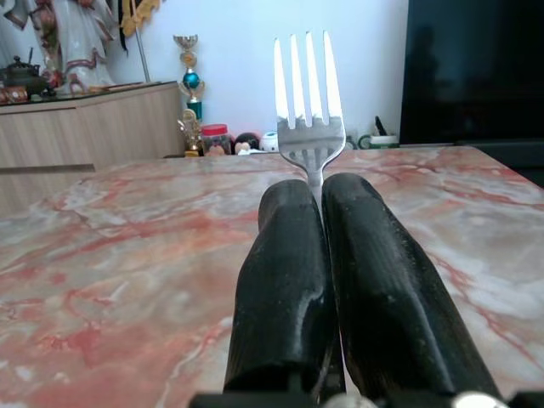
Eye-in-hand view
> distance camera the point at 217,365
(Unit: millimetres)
263mm
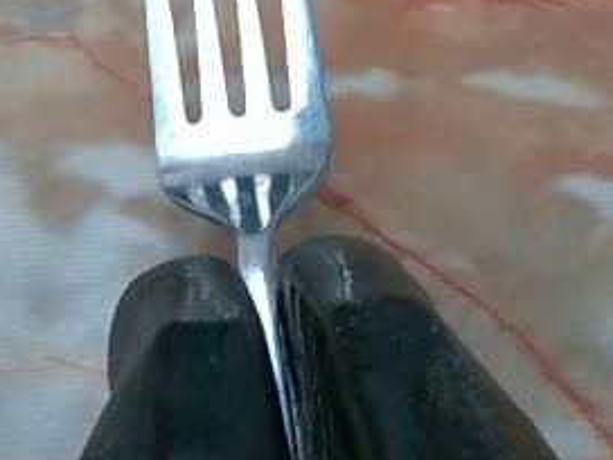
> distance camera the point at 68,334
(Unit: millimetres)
128mm
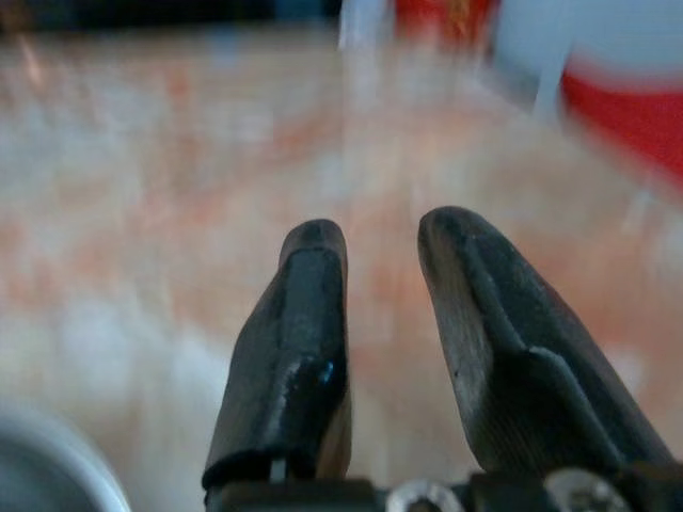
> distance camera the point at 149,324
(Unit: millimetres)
198mm
